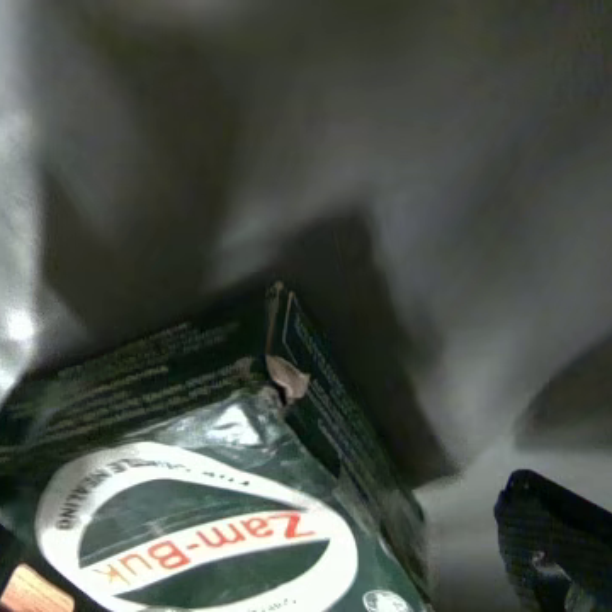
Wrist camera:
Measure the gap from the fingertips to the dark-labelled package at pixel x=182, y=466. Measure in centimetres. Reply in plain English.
The distance from the fingertips to the dark-labelled package at pixel x=182, y=466 is 1.6 centimetres.
